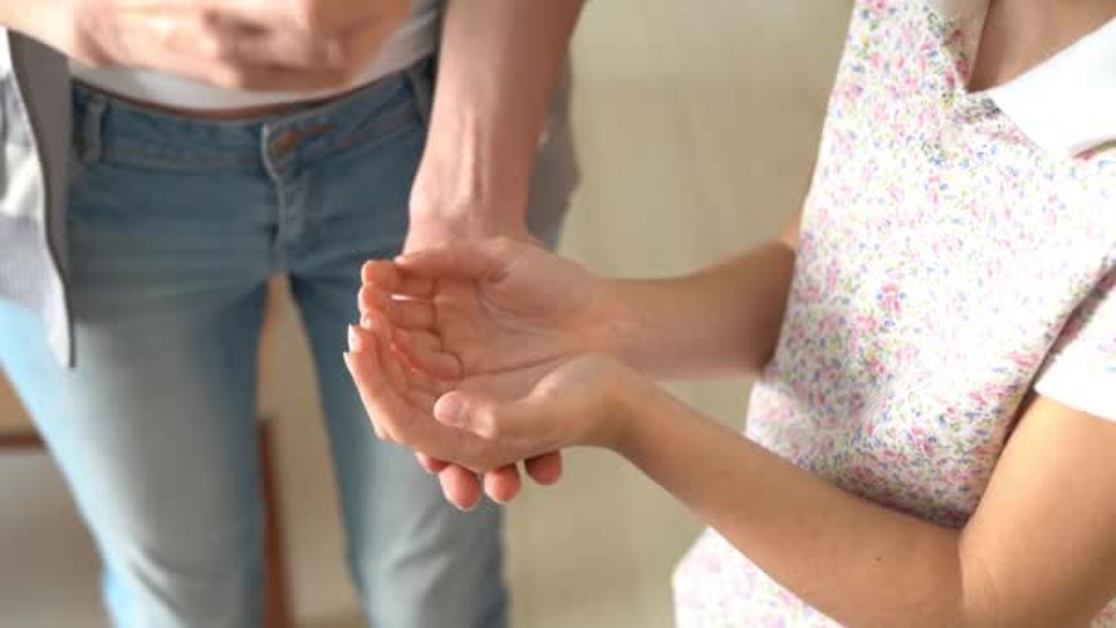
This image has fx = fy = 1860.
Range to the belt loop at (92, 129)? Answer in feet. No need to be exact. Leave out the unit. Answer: 4
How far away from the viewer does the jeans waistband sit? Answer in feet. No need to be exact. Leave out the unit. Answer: 5
